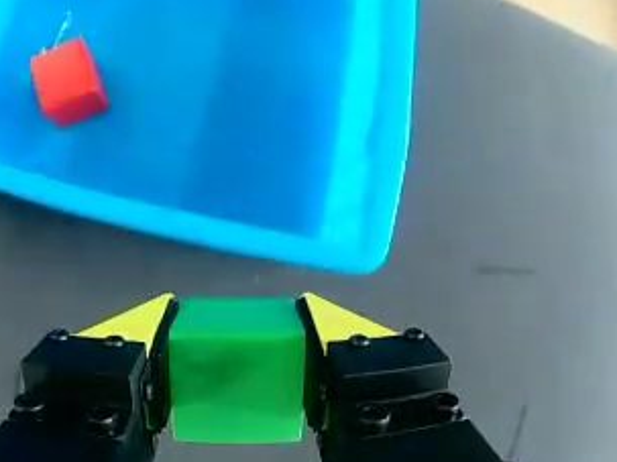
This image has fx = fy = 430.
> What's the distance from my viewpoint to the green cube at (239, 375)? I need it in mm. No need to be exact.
97
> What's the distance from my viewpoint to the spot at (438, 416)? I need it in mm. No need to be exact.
76
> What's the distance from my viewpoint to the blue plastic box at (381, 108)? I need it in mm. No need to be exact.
161
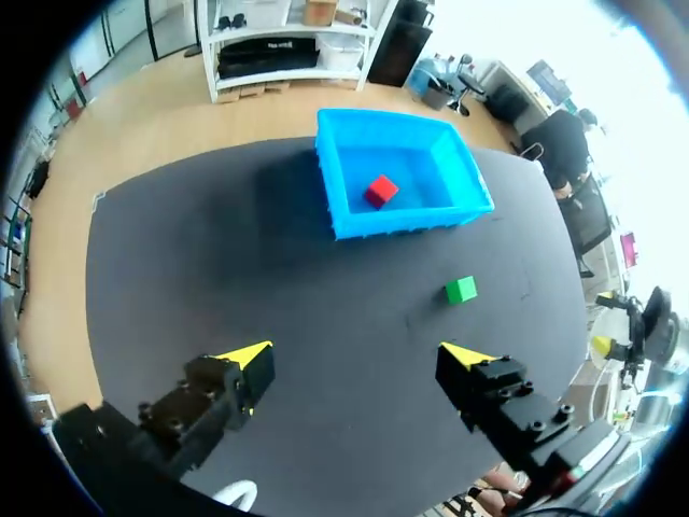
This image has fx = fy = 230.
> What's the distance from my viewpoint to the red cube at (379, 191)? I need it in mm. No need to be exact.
272
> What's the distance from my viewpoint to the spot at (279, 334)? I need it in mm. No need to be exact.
229
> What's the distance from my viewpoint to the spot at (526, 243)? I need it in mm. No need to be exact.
386
